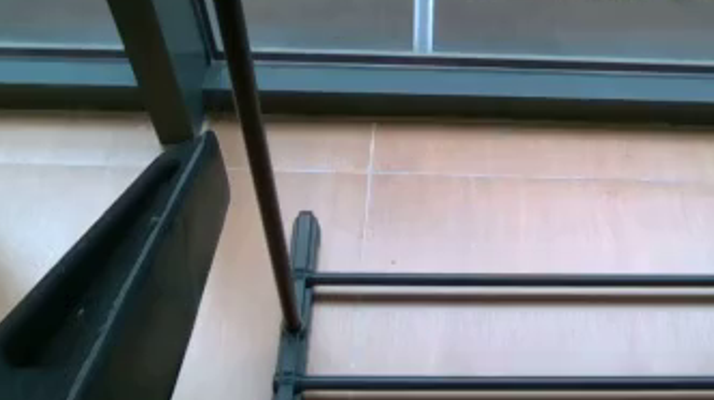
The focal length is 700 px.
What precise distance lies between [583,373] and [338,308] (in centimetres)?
30.2

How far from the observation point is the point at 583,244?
914 millimetres

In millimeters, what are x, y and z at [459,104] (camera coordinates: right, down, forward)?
(155, -145, 1049)

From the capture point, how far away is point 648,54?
43.19 inches

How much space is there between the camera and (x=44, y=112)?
1121mm

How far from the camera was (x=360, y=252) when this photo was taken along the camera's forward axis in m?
0.915

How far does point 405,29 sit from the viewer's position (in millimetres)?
1123

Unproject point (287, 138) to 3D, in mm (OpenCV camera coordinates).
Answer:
(-101, -92, 1061)

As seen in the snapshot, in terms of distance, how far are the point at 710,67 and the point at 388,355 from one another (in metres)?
0.728

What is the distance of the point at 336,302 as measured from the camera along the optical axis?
2.849 ft

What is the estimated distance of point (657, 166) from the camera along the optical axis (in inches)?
39.21

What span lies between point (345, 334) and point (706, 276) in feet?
1.502

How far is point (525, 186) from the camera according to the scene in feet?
3.204

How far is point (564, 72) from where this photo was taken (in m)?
1.082

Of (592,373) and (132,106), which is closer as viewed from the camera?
(592,373)

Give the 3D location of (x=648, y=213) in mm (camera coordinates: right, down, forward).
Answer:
(407, 20, 944)

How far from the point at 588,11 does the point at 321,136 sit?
0.459 m

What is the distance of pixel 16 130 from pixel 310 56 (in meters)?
0.448

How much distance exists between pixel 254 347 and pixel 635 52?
750mm
